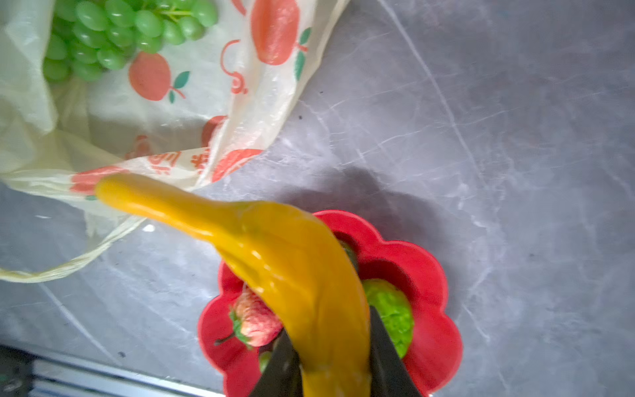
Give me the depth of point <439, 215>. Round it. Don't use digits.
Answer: Ten inches
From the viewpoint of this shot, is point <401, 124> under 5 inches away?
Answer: No
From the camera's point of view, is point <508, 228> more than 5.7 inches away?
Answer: Yes
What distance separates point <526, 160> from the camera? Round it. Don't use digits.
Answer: Nine inches
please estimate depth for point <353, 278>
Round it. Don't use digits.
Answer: Three inches
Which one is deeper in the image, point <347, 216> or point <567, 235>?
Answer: Point <567, 235>
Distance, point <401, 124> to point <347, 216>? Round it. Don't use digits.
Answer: Four inches
